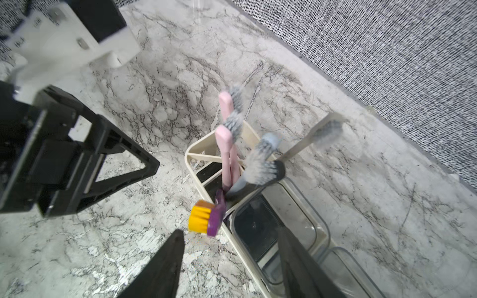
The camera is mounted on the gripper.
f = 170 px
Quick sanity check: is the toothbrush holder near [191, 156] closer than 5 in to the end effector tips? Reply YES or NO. YES
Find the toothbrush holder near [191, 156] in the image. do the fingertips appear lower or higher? lower
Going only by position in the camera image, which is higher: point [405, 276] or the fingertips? the fingertips
